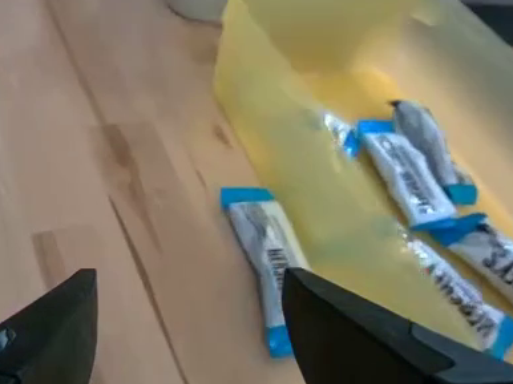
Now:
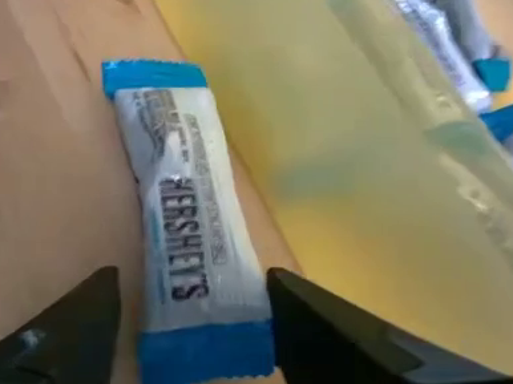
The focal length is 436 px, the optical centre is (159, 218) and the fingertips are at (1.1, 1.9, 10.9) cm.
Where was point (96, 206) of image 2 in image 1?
[218, 258]
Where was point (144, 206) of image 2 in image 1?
[257, 262]
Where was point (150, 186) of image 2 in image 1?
[261, 252]
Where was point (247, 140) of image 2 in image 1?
[298, 226]
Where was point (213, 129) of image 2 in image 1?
[285, 222]
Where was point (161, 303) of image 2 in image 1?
[276, 311]
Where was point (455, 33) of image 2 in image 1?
[432, 167]
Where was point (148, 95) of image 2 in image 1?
[249, 206]
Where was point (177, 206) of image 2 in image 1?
[278, 262]
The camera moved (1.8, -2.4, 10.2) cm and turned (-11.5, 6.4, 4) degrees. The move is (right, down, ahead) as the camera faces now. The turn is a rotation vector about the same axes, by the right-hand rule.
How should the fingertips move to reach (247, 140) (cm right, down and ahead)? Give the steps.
In image 1: (298, 226)
Lens distortion: small, but there's too little parallax to triangulate reliably
Depth by eye ≈ 12.8 cm
Right of the camera = (x − centre x) × depth / focal length = (247 − 159) × 12.8 / 436 = 2.6 cm
Down from the camera = (y − centre y) × depth / focal length = (140 − 218) × 12.8 / 436 = -2.3 cm
Offset = (right, down, depth) − fingertips = (2.6, -2.3, 12.8) − (1.1, 1.9, 10.9) = (1.5, -4.2, 1.9) cm
Would closing now pinch that exact spot? no
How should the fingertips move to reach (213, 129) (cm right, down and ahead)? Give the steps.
In image 1: (285, 222)
Lens distortion: small, but there's too little parallax to triangulate reliably
Depth by eye ≈ 12.0 cm
Right of the camera = (x − centre x) × depth / focal length = (213 − 159) × 12.0 / 436 = 1.5 cm
Down from the camera = (y − centre y) × depth / focal length = (129 − 218) × 12.0 / 436 = -2.4 cm
Offset = (right, down, depth) − fingertips = (1.5, -2.4, 12.0) − (1.1, 1.9, 10.9) = (0.4, -4.3, 1.1) cm
Would closing now pinch that exact spot? no
